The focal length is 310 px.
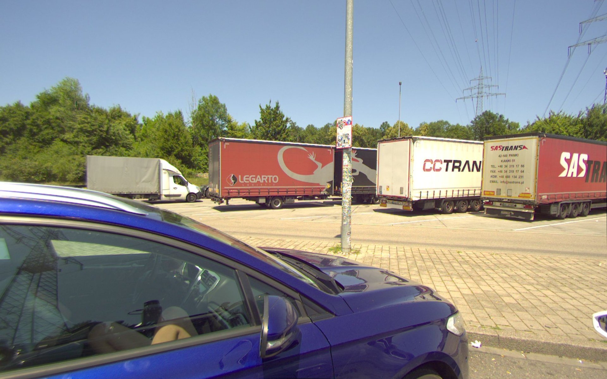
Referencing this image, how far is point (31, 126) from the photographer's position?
38.1 m

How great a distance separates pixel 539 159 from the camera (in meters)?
14.4

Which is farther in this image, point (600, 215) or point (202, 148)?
point (202, 148)

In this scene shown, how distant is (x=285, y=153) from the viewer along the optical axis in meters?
19.3

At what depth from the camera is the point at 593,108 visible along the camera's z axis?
35899mm

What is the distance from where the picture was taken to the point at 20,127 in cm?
3819

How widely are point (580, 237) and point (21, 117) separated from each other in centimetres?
5331

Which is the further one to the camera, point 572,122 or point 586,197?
point 572,122

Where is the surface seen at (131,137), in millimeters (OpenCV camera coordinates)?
(-24367, -7262, 43406)

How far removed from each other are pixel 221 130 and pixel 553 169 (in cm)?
3721

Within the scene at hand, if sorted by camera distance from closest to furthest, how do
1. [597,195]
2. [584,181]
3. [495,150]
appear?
[495,150] < [584,181] < [597,195]

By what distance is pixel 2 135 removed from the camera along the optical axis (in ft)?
123

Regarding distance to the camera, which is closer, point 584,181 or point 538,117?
point 584,181

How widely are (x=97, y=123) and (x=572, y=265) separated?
42.5m

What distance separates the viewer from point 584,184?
1704cm

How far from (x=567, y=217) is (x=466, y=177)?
4943 mm

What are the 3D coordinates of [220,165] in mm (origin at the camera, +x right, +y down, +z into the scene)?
(-4741, -1441, 17343)

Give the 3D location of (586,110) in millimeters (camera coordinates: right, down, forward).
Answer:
(32182, -8943, 35693)

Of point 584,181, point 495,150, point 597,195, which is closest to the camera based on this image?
point 495,150

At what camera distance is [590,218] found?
50.1 feet

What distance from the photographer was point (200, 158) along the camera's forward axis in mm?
40347

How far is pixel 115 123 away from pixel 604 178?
155 ft

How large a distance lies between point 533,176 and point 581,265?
10.2m
